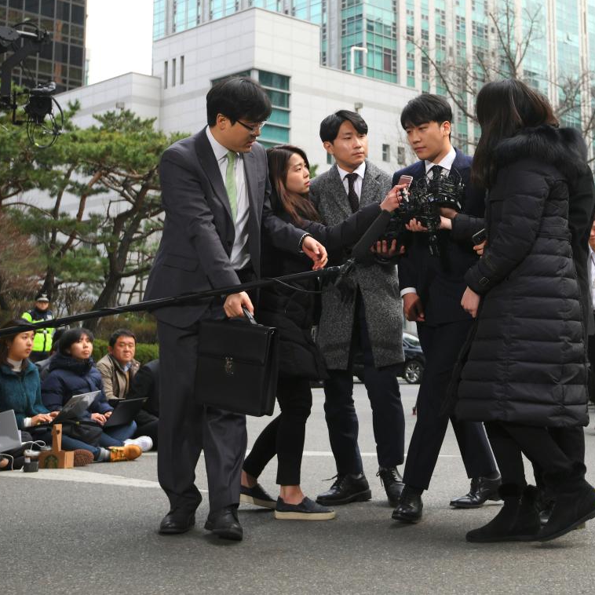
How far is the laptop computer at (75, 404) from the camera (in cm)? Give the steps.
Endpoints: (56, 421), (100, 392)
True size ≈ 41.1 cm
Size in pixels = √((100 - 56)² + (421 - 392)²) = 53 px
Focal length ≈ 1020 px
Depth = focal length · true size / size in pixels = 1020 · 41.1 / 53 = 791.0 cm
